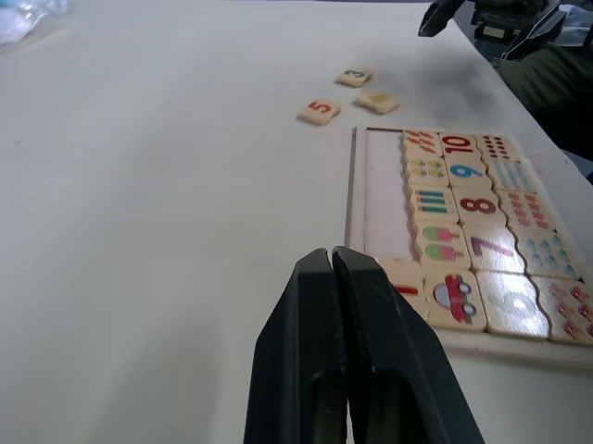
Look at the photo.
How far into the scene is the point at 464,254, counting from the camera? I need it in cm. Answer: I'd say 21.0 centimetres.
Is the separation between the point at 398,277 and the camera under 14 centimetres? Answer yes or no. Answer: no
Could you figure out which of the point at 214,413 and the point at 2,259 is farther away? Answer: The point at 2,259 is further.
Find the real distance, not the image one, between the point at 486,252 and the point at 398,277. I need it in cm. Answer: Approximately 5.8 centimetres.
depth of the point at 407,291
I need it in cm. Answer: 19.1 centimetres or so.
